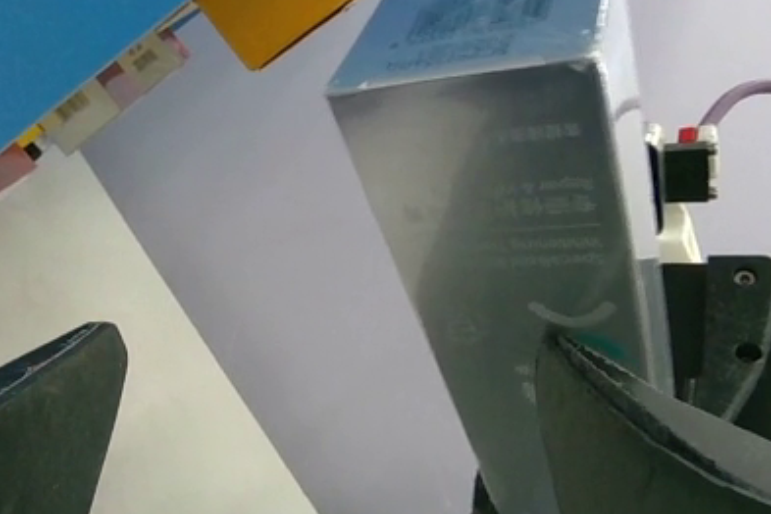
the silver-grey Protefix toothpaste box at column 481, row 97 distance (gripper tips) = 0.06 meters
